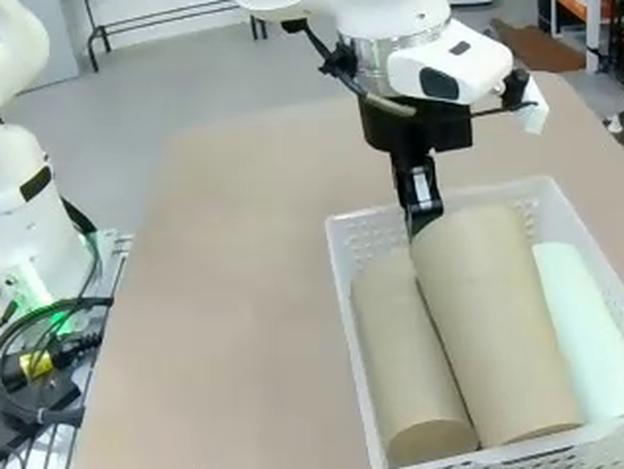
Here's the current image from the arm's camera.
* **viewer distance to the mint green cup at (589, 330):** 467 mm
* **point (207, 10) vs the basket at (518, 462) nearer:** The basket at (518, 462)
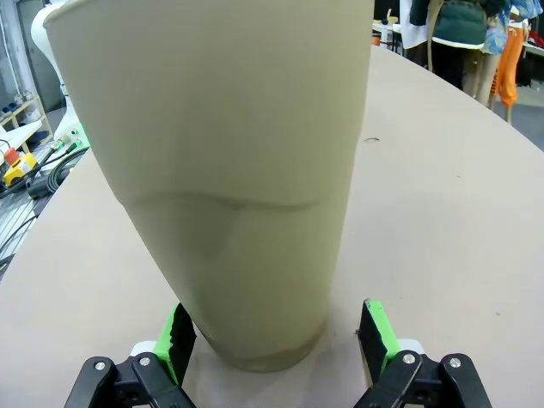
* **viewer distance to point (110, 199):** 271 mm
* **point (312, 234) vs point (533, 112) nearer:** Point (312, 234)
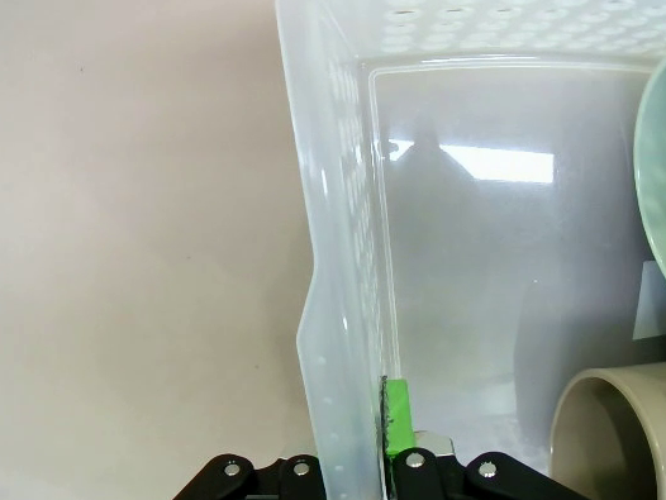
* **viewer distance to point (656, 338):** 165 mm
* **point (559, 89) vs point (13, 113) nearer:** Point (559, 89)
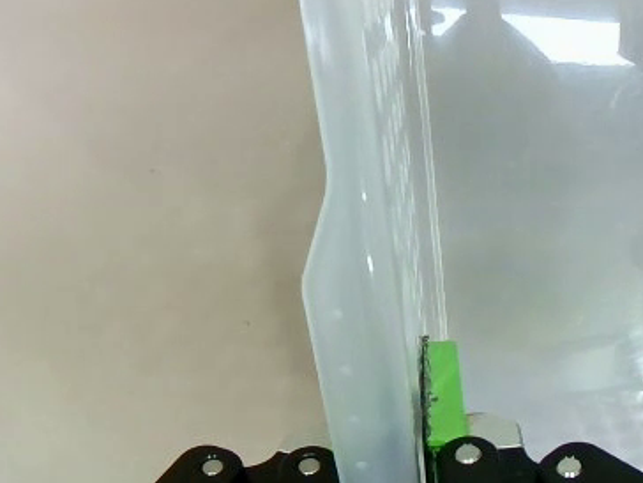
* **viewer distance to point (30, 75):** 172 mm
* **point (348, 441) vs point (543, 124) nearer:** Point (348, 441)
